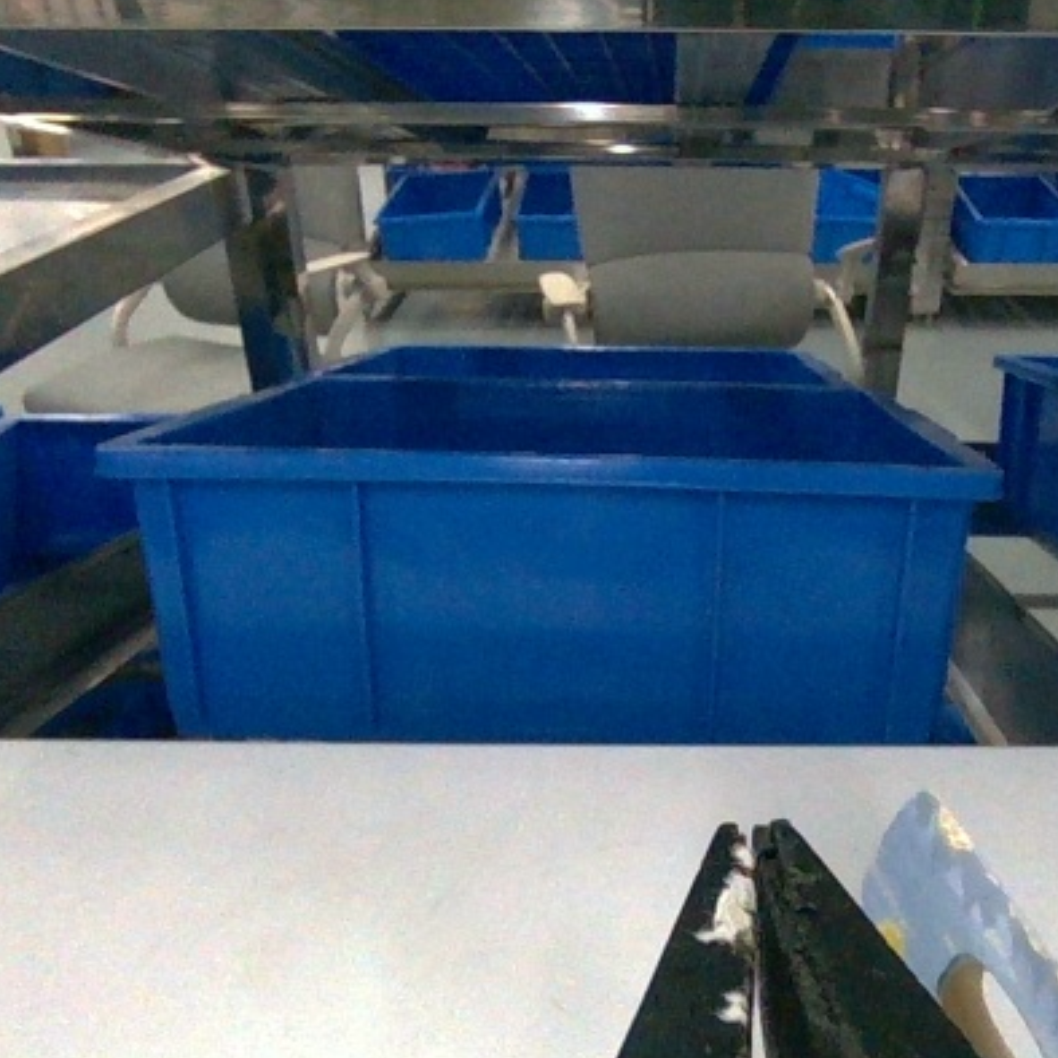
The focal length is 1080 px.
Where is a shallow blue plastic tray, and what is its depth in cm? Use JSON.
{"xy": [769, 610], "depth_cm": 56.7}
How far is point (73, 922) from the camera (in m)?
0.43
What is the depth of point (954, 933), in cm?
24.5
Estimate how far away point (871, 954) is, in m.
0.08
